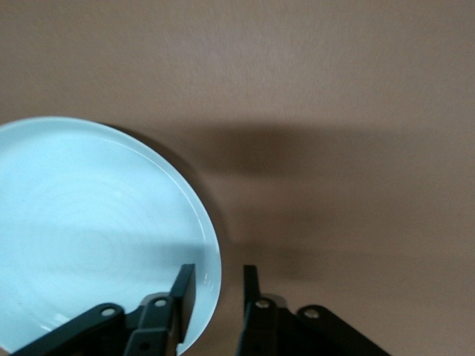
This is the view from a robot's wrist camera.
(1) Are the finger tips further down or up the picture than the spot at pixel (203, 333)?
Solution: up
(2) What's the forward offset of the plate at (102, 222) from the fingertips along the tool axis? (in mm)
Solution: 34 mm
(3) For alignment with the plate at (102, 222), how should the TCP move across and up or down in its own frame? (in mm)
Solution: left 81 mm; up 27 mm
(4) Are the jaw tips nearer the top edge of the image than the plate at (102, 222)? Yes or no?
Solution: no
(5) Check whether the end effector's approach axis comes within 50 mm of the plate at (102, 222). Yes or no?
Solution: no
